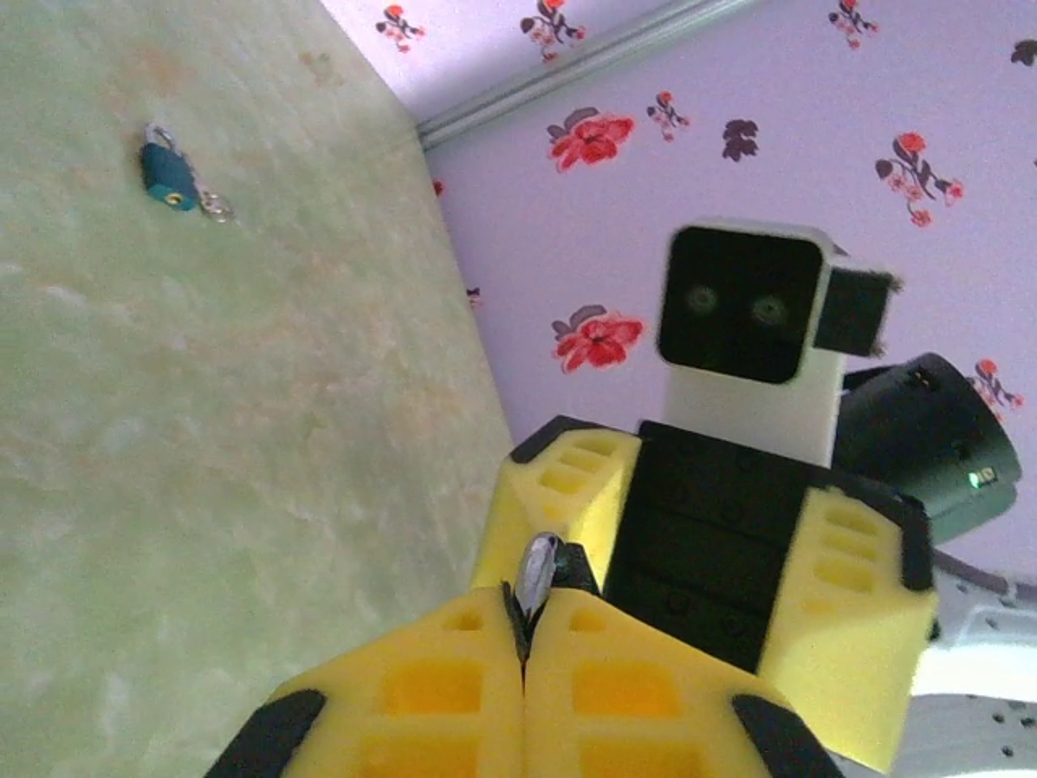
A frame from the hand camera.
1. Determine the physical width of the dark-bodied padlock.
2.3 cm
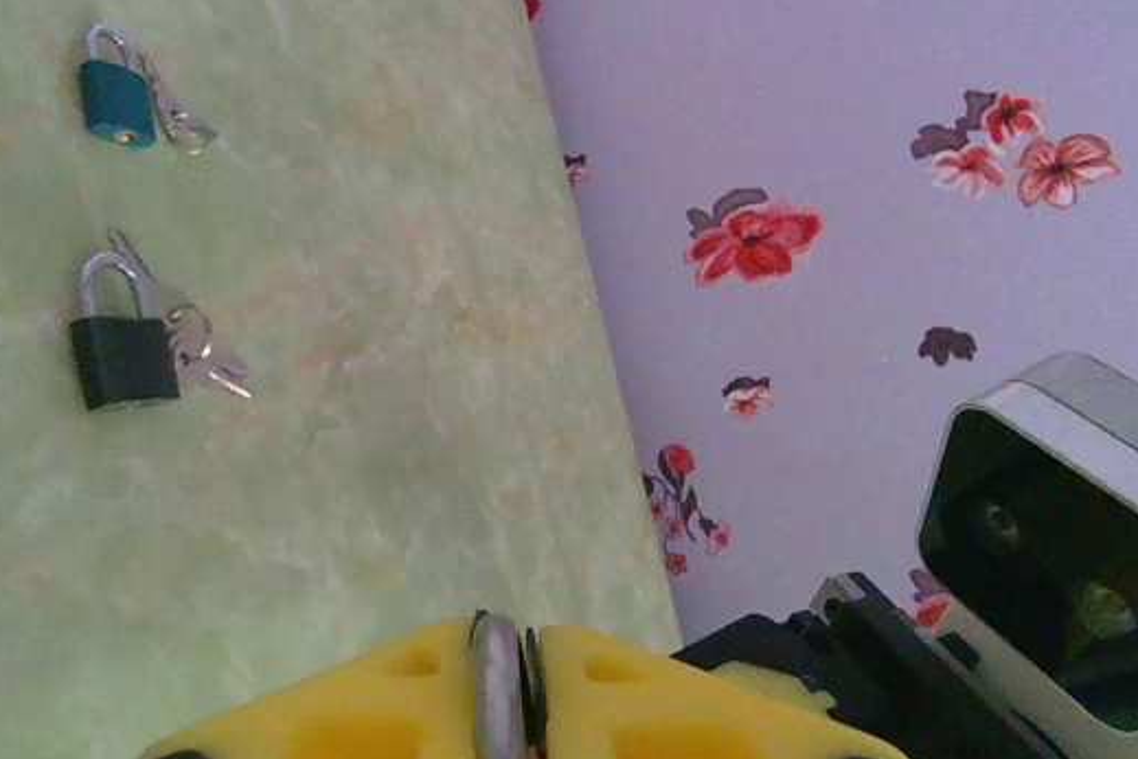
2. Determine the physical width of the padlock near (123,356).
3.0 cm
